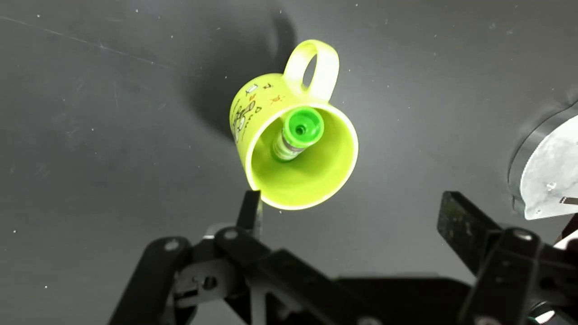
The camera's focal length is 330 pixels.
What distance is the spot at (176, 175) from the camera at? 32.0 centimetres
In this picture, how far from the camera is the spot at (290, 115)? 22.0 centimetres
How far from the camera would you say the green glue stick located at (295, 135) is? 23.0 centimetres
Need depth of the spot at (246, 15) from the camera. 27.5 centimetres
